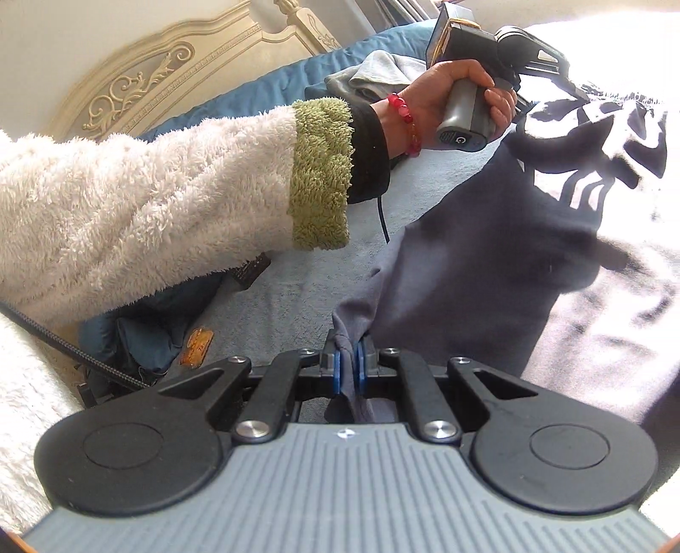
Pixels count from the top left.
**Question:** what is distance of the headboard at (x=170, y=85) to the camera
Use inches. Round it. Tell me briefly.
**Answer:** It's about 35 in away.

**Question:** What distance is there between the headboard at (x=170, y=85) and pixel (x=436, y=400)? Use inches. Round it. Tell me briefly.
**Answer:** Estimated: 49 in.

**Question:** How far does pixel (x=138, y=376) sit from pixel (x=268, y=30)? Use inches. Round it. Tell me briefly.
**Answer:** Best guess: 57 in.

